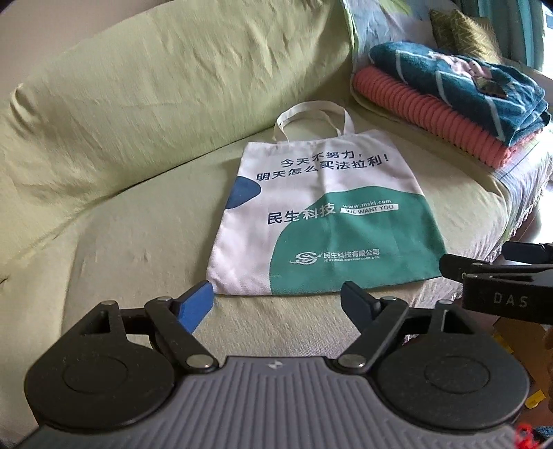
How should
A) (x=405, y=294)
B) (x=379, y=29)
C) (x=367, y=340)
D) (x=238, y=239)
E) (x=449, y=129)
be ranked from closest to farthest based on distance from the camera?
(x=367, y=340)
(x=405, y=294)
(x=238, y=239)
(x=449, y=129)
(x=379, y=29)

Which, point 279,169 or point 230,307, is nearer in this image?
point 230,307

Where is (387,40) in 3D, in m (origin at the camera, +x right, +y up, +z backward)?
(0.350, 0.601, -0.619)

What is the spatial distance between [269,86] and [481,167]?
0.54m

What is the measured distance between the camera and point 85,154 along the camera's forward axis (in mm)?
502

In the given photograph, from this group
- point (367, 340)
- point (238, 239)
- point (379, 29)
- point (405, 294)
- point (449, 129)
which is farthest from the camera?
point (379, 29)

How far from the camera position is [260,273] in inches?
12.48

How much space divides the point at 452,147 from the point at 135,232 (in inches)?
27.33

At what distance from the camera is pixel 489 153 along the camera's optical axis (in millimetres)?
385

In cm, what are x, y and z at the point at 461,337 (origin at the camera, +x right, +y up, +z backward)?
(5.6, -3.3, -6.0)

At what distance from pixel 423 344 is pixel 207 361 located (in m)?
0.06

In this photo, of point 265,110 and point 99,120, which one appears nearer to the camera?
point 99,120

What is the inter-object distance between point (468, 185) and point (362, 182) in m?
0.22

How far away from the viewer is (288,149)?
518mm

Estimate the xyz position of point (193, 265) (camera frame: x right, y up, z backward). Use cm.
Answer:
(-11.9, -5.2, -35.7)

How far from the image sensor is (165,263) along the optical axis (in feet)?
1.22

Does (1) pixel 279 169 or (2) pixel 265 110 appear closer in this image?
(1) pixel 279 169

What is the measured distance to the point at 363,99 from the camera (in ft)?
2.23

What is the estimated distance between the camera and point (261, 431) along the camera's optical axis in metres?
0.04

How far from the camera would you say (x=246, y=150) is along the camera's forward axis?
0.53m

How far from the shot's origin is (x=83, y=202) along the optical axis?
570mm

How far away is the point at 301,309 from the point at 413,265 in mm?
151

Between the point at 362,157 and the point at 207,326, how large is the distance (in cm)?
38.6
